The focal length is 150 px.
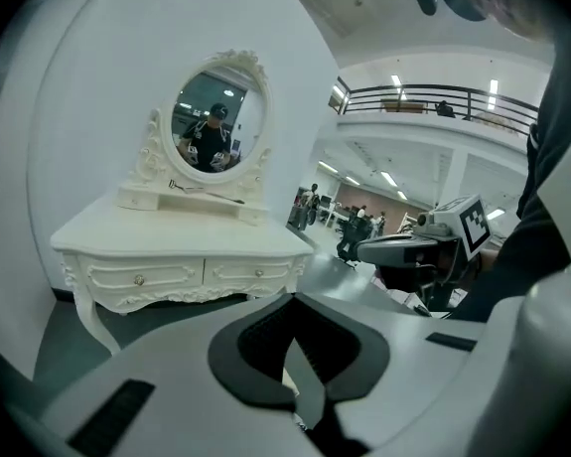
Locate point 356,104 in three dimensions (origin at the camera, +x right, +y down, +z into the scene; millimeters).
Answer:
(1581, -2741, 2517)

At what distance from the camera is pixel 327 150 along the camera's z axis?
168.38 inches

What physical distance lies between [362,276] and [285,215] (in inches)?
85.05

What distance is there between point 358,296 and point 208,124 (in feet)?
7.536

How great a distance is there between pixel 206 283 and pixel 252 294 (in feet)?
0.686

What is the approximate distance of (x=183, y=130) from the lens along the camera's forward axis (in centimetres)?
51.4

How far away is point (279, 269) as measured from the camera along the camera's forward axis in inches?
24.37

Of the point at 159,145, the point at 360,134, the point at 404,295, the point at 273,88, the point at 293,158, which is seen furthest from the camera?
the point at 360,134

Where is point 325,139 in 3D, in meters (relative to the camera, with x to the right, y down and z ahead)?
(0.979, -2.200, 3.278)

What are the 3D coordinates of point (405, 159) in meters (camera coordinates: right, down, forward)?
(2.754, -1.568, 2.660)

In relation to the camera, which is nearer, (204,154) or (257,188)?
(204,154)

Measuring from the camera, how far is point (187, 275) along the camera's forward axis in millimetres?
419

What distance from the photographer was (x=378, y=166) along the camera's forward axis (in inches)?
147.61

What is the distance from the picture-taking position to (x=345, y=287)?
1.915 meters

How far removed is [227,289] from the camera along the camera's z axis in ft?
1.753

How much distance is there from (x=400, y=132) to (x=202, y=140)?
116.33 inches

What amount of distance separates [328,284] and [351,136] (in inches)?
113.89

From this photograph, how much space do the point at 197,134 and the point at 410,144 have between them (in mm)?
3089

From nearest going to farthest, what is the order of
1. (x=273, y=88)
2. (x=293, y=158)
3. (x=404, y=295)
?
(x=273, y=88), (x=293, y=158), (x=404, y=295)

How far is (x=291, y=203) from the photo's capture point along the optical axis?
1059mm

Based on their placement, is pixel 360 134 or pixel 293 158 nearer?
pixel 293 158

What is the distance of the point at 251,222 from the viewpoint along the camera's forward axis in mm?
758

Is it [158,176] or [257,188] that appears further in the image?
[257,188]
